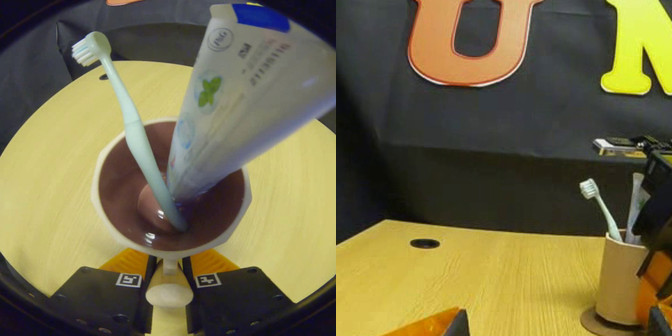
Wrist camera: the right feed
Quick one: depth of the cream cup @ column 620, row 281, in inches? 12.3 in
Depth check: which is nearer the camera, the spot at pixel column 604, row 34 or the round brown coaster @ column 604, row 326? the round brown coaster @ column 604, row 326
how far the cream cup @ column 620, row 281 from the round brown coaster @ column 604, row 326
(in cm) 6.5 cm
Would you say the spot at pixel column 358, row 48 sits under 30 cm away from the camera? no
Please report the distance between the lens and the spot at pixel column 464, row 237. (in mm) 661 mm
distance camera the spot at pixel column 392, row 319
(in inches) 12.8 in
